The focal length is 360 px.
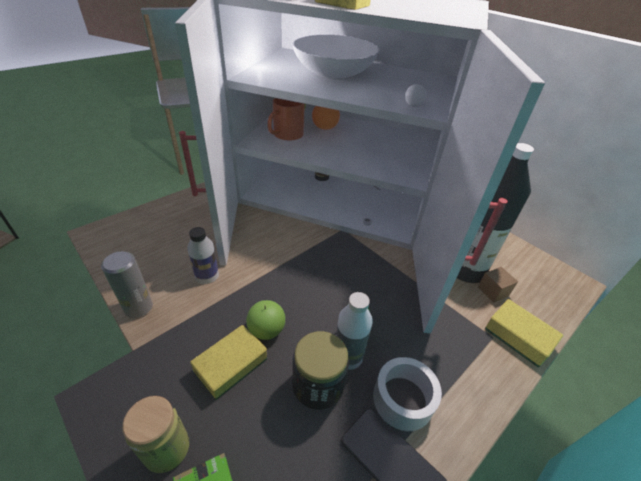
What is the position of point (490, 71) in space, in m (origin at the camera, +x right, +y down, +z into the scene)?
(0.237, -0.235, 0.506)

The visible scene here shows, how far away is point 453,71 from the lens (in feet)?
2.832

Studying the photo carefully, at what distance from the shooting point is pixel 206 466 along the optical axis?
1.623ft

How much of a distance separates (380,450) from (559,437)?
1110 millimetres

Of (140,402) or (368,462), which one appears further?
(368,462)

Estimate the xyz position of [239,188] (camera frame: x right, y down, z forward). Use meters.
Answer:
(-0.211, -0.135, 0.951)

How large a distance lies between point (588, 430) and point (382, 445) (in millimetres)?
1200

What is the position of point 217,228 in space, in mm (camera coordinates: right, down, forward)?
(-208, -23, 734)

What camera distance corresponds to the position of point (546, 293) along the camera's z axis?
0.804 metres

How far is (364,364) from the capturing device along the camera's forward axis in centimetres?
65.1

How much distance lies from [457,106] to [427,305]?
368mm

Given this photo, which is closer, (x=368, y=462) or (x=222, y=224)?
(x=368, y=462)

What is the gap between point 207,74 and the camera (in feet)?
2.022

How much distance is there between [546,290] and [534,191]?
23.5cm

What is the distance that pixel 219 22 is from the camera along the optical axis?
694mm

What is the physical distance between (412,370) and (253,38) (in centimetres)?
76.8

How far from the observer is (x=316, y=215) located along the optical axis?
0.934 metres

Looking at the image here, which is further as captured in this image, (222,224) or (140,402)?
(222,224)

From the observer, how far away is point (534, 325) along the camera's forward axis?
68.9 cm

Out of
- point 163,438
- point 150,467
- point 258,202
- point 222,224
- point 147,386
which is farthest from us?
point 258,202

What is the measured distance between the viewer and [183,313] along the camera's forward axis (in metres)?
0.713

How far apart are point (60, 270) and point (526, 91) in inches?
77.45

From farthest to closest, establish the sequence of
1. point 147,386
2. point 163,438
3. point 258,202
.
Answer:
point 258,202 → point 147,386 → point 163,438
